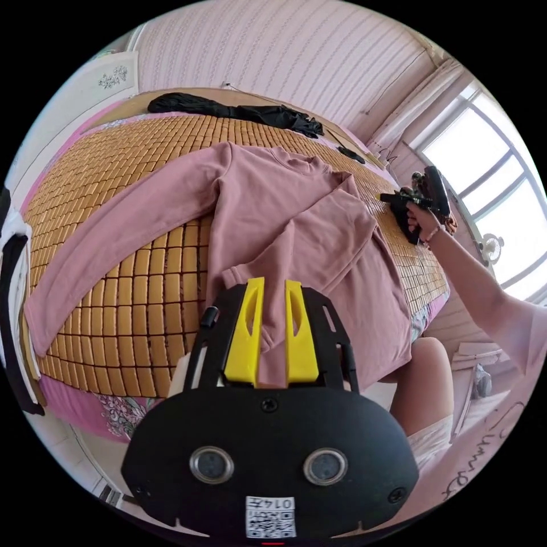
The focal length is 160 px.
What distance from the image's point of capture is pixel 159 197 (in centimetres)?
22.1

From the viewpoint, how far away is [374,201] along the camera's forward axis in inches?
24.08

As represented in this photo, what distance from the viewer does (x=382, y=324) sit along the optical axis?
331mm

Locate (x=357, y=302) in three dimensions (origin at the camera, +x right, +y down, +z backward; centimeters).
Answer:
(17.6, 5.2, -32.0)

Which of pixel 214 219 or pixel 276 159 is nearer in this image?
pixel 214 219

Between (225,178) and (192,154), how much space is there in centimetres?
12.7

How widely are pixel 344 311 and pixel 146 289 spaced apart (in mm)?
347

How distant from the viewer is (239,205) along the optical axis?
0.937 feet

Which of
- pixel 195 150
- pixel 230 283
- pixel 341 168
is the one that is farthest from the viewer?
pixel 341 168

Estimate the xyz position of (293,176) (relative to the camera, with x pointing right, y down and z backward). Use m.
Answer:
(0.048, -0.281, -0.389)

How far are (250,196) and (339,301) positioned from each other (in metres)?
0.281

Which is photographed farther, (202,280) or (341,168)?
(341,168)

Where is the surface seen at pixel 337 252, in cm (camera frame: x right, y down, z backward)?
(13.2, -5.6, -33.2)

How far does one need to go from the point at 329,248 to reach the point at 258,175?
23.8cm

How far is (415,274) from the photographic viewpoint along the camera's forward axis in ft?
1.708

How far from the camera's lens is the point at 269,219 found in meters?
0.303

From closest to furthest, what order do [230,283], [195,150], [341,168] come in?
[230,283] < [195,150] < [341,168]

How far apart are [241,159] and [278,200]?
14.8 centimetres

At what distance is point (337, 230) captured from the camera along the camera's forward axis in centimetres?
35.8

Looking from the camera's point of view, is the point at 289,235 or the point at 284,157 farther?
the point at 284,157

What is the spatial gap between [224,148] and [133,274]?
358 millimetres

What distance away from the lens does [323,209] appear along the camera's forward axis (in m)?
0.367

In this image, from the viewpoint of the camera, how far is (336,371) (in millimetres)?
61
